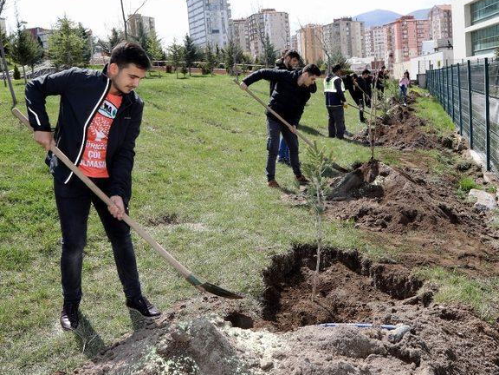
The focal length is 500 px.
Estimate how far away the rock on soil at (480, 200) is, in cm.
624.2
